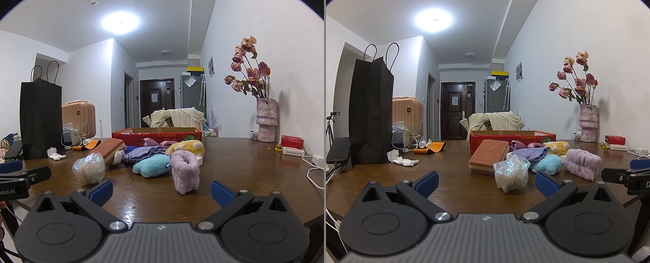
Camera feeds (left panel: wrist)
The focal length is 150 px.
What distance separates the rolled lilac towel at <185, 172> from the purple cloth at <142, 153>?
0.15 m
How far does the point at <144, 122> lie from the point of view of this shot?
5.10 m
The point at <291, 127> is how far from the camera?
0.54 m
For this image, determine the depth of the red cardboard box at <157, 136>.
0.52 m
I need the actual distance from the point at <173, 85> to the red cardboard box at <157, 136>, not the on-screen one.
4.69 m
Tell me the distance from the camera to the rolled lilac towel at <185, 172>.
0.23 m
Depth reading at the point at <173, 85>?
4.76 m
